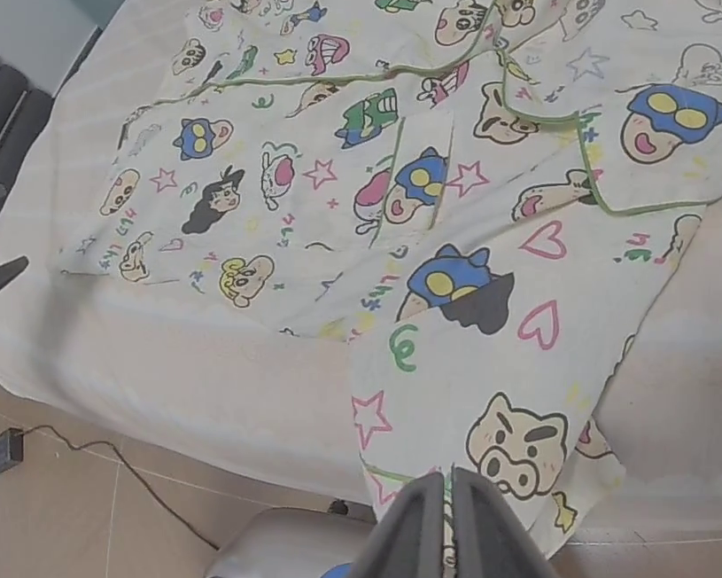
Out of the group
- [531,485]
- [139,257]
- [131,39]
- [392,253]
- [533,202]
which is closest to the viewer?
[531,485]

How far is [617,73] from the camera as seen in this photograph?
22.1 cm

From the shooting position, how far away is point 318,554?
42.3cm

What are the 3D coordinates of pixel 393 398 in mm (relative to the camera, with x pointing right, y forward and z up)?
(15, 225, -54)

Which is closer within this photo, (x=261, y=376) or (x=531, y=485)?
(x=531, y=485)

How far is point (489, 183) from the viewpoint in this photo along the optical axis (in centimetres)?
24.6

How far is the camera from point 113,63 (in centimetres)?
64.6

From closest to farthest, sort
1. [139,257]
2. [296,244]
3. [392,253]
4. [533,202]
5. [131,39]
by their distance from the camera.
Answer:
1. [533,202]
2. [392,253]
3. [296,244]
4. [139,257]
5. [131,39]

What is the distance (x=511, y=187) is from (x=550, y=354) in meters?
0.09

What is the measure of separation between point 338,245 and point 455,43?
0.17m

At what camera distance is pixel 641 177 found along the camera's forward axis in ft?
0.62

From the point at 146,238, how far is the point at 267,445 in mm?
214

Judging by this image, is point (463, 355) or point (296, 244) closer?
point (463, 355)

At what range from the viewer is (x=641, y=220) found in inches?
7.78

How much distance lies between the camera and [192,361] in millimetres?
328

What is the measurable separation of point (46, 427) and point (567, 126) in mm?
1408

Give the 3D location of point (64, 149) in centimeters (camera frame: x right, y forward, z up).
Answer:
(-43.9, 59.8, 18.9)

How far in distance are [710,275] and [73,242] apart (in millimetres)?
526

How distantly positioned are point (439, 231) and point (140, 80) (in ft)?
1.73

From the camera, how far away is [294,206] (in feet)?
1.04

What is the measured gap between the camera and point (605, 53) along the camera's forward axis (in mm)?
226

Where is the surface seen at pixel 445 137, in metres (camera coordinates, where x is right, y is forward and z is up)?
(0.052, 0.273, 0.094)

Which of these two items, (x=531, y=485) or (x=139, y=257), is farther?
(x=139, y=257)
